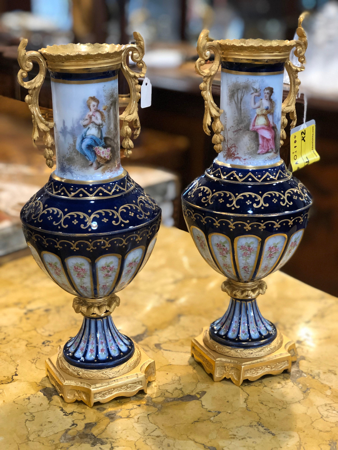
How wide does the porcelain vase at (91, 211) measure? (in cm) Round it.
15 cm.
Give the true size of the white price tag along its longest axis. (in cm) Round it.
3 cm.
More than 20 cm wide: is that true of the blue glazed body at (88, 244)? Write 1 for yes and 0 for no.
0
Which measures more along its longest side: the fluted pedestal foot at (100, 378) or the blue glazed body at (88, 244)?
The blue glazed body.
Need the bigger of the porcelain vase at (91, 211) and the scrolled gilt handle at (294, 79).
The porcelain vase.
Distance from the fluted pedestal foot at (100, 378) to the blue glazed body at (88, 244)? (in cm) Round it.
18 cm.
